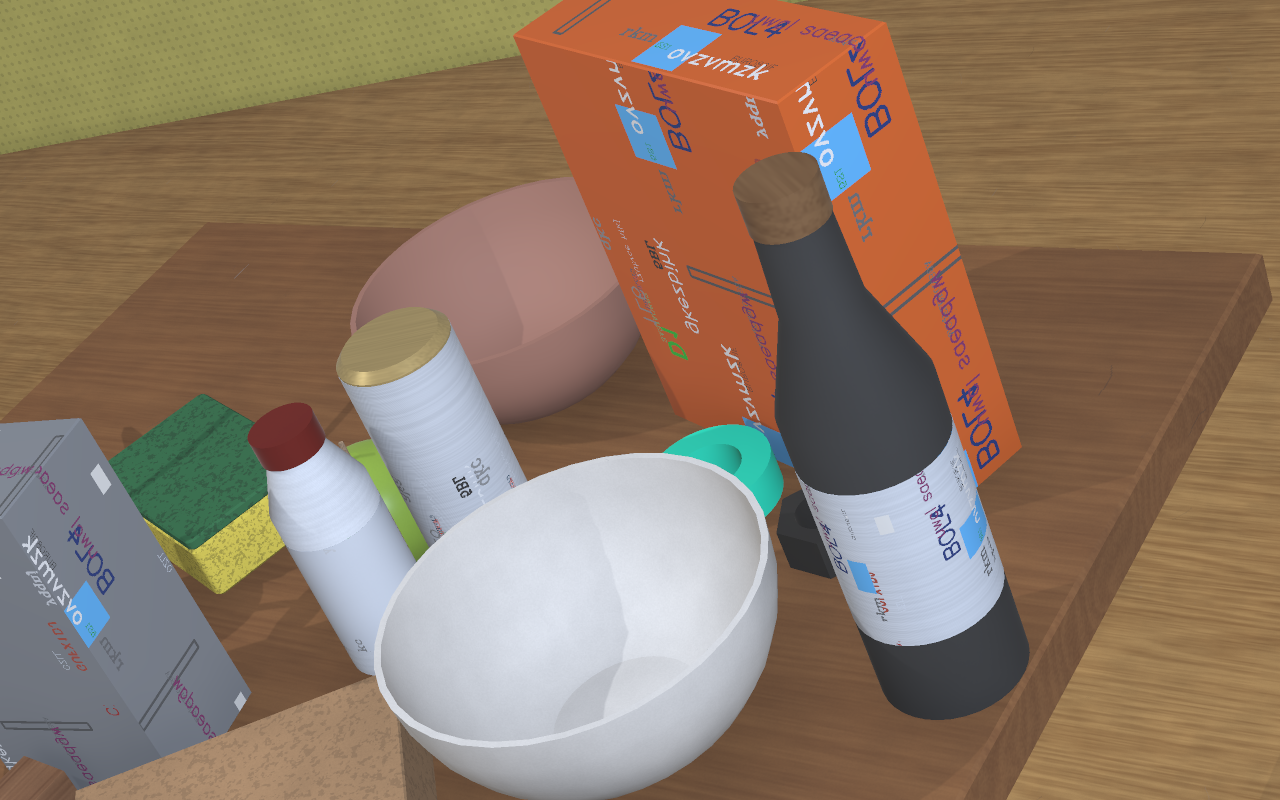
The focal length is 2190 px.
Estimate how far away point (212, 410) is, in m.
1.15
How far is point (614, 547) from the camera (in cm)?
93.4
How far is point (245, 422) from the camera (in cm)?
112.3
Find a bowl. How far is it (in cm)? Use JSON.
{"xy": [585, 628], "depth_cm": 93.4}
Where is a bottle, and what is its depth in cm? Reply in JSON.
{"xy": [331, 525], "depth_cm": 93.0}
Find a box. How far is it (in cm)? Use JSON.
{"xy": [677, 159], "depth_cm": 89.8}
